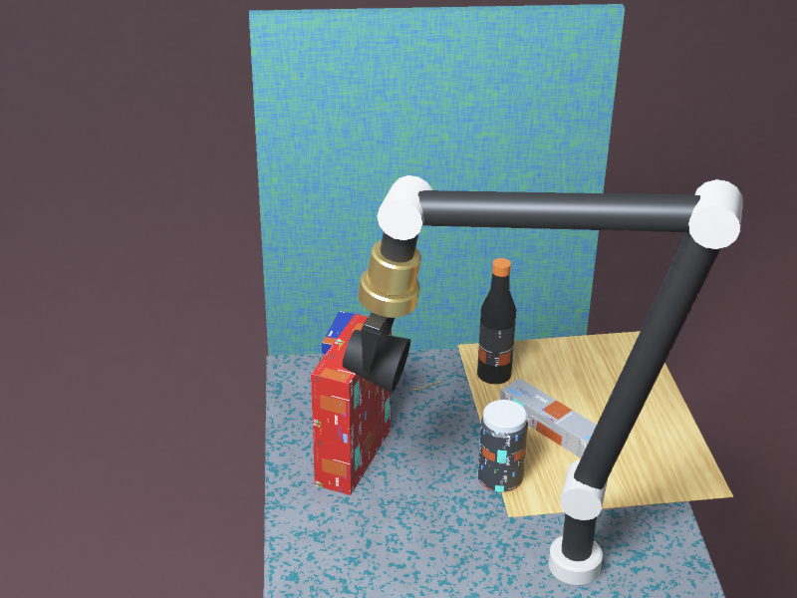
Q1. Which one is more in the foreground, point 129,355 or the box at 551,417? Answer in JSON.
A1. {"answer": "box at 551,417"}

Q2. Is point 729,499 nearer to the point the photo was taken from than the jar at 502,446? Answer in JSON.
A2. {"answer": false}

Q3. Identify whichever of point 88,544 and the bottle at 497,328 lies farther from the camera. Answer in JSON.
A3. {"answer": "point 88,544"}

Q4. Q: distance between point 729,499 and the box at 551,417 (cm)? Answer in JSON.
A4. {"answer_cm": 134}

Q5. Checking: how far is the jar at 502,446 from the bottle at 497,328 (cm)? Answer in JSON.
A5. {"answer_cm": 28}

